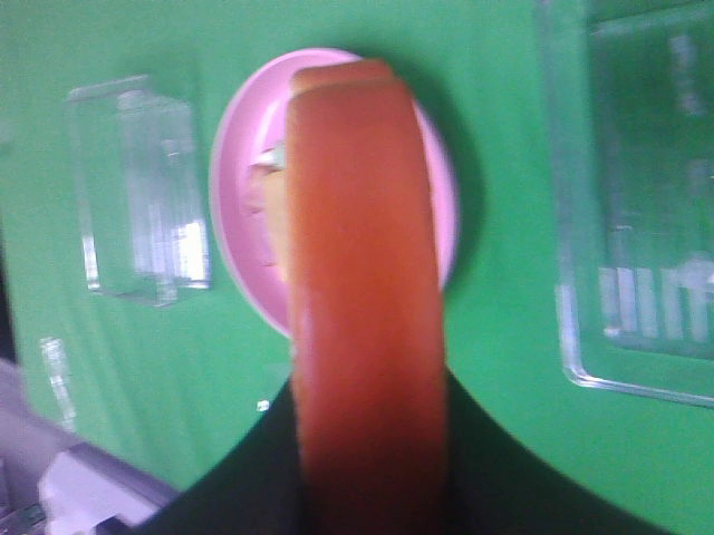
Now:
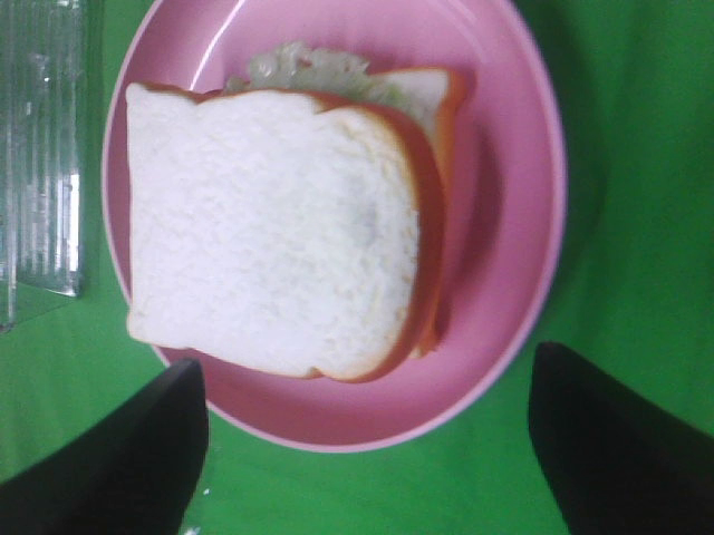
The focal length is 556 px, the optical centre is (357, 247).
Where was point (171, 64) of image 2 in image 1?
[243, 134]
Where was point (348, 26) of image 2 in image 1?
hidden
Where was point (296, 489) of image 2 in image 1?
hidden
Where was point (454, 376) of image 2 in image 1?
hidden
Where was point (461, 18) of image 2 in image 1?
hidden
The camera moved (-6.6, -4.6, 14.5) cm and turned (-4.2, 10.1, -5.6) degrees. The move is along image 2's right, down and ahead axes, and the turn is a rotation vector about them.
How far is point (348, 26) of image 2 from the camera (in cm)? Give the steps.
Same point in image 1: hidden, so can't triangulate
Depth ≈ 22.9 cm
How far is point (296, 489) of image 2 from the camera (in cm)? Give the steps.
Same point in image 1: hidden, so can't triangulate
Depth ≈ 27.9 cm
